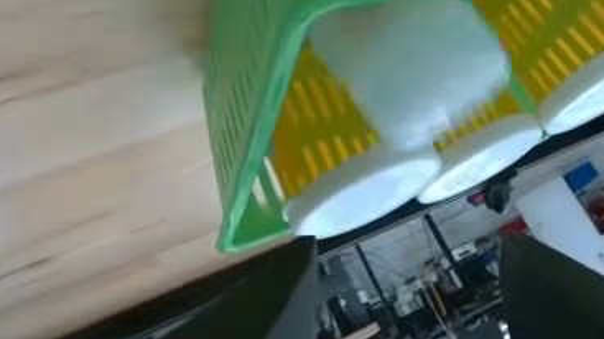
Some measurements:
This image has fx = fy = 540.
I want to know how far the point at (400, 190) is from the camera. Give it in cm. 15.3 cm
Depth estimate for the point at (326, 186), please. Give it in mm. 141 mm
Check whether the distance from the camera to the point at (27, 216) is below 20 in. yes
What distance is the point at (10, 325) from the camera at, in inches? 12.8 in
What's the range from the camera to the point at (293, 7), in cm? 8.8 cm
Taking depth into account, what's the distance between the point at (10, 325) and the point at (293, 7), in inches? 12.3 in
